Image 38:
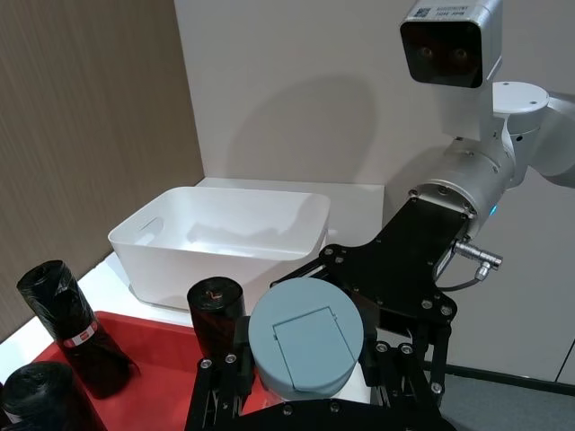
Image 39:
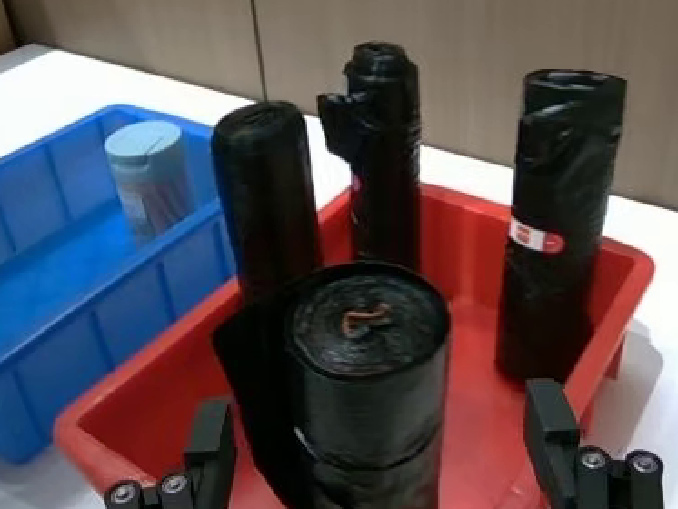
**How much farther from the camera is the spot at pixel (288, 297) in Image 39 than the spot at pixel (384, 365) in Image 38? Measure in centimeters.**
5.4 cm

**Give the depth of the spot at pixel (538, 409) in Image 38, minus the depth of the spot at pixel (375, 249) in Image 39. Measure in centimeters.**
67.6 cm

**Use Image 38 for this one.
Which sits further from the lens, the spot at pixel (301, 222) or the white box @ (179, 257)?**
the spot at pixel (301, 222)

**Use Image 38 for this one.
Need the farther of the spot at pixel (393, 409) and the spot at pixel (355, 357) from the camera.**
the spot at pixel (355, 357)

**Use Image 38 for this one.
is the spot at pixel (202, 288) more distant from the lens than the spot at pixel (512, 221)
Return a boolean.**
false

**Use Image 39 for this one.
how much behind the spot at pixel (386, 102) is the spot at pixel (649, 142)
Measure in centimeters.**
about 14.4 cm

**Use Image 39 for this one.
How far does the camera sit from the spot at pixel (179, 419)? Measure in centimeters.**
about 34.6 cm

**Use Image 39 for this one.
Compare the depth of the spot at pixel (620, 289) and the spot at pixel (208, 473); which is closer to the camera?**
the spot at pixel (208, 473)

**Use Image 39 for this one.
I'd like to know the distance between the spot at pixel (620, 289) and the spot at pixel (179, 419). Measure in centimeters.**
about 21.8 cm

